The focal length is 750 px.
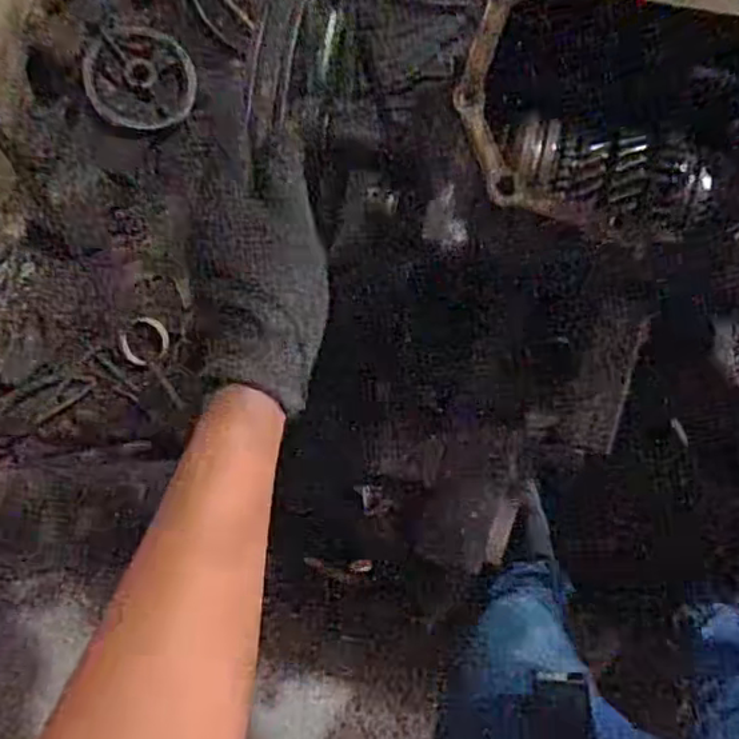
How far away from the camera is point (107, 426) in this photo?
1.289 m

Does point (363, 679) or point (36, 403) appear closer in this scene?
point (363, 679)

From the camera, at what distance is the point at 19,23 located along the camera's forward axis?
1.109 meters

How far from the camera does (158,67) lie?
119.2 centimetres

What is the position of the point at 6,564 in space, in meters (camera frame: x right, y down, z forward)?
(-0.477, 0.256, 0.986)

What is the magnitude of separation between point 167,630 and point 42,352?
1078 millimetres

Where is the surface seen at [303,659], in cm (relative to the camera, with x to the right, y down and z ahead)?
(-9.7, 42.6, 110.4)

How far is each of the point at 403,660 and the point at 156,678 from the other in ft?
3.006

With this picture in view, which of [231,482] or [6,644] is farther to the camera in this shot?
[6,644]

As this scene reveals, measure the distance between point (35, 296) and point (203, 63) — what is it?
47.4 centimetres

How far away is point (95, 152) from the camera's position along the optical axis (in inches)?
48.75

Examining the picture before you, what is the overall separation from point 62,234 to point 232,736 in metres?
1.110

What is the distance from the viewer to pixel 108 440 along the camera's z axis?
129.2 centimetres

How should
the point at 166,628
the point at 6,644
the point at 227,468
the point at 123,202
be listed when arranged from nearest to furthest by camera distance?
the point at 166,628, the point at 227,468, the point at 6,644, the point at 123,202

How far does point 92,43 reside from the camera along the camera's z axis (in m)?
1.159

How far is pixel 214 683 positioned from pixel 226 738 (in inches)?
0.87

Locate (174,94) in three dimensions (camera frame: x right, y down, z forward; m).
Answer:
(-0.316, -0.445, 1.214)

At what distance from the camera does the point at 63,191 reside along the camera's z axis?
123.0 centimetres

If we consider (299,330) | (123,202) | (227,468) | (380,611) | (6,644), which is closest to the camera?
(227,468)

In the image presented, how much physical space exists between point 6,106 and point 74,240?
0.769ft

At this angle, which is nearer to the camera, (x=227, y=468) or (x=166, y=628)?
(x=166, y=628)

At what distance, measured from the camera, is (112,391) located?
4.233 ft

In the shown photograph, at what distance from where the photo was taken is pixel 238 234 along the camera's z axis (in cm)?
132.6
